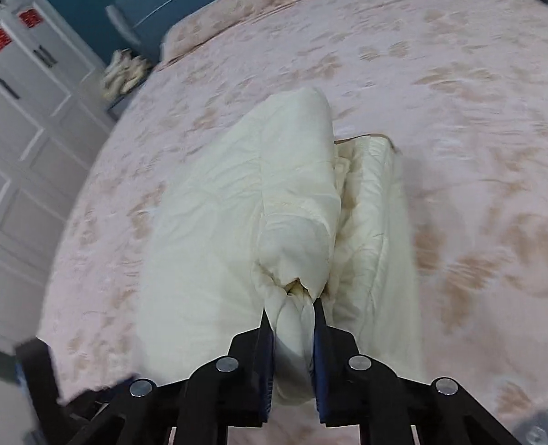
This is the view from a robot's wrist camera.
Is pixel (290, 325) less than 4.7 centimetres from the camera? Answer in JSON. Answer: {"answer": false}
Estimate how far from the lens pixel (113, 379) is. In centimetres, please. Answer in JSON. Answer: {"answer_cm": 33.9}
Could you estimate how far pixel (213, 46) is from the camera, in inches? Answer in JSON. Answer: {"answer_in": 42.3}
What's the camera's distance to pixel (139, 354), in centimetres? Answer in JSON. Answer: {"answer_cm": 34.3}
